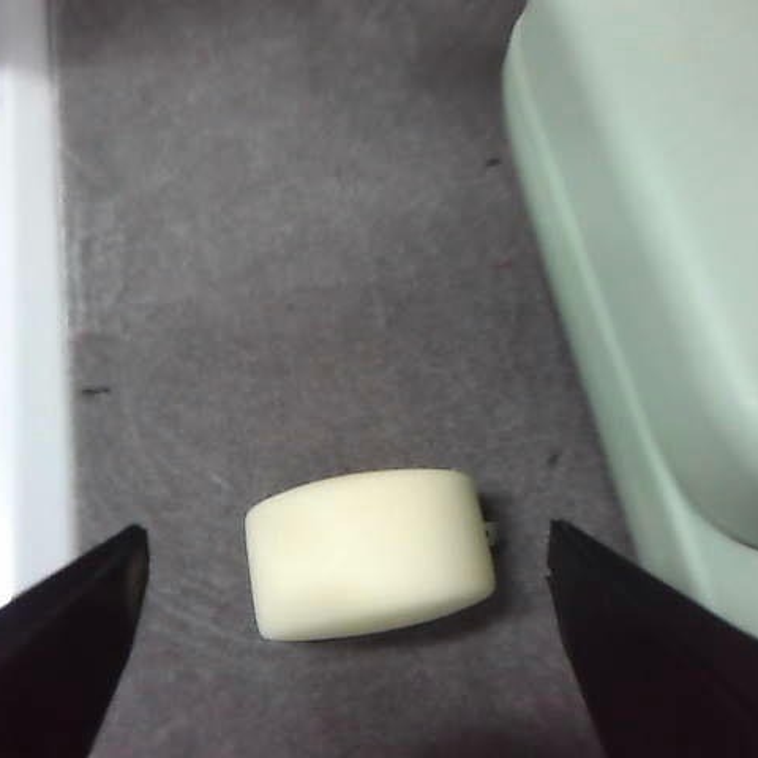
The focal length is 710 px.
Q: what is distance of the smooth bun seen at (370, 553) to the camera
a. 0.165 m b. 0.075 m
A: a
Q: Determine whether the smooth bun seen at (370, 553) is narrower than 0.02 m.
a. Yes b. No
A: b
